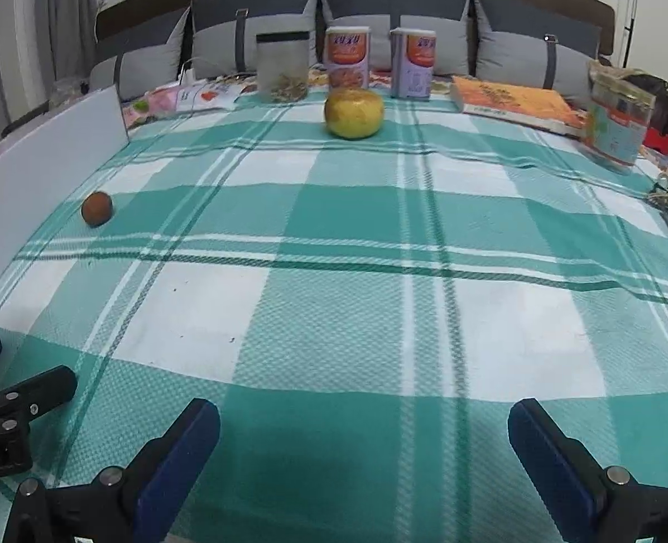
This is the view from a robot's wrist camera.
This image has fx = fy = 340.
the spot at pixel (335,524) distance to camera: 9.4 cm
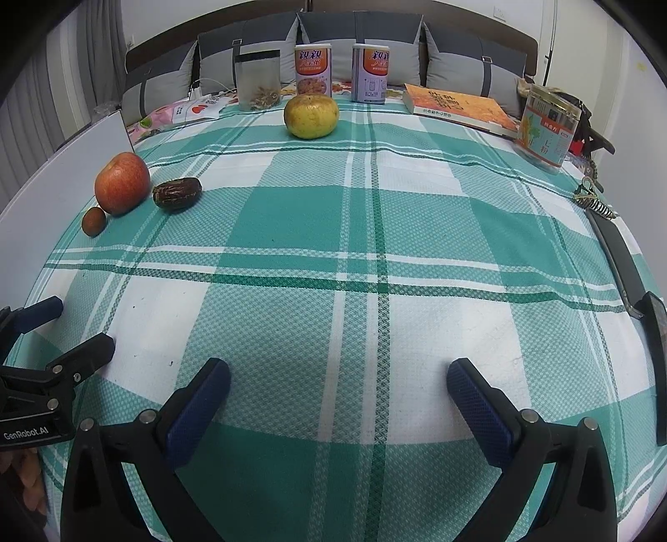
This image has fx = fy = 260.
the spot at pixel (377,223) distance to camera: 16.6 cm
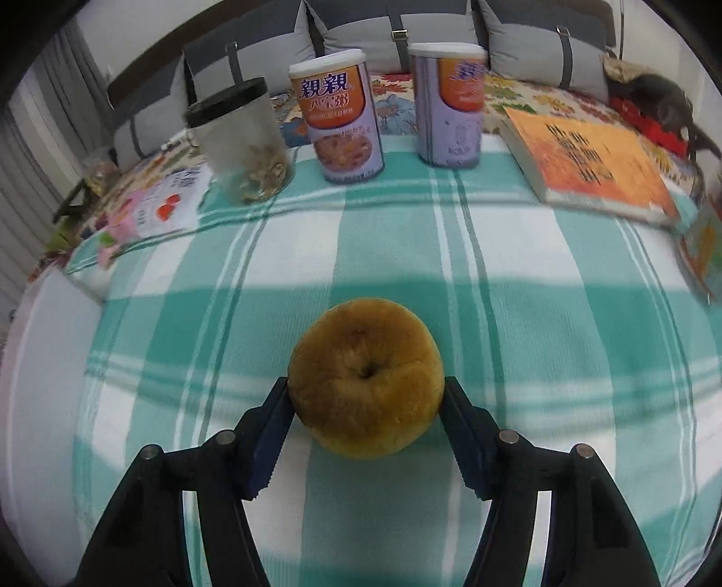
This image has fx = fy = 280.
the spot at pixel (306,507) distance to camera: 11.5 cm
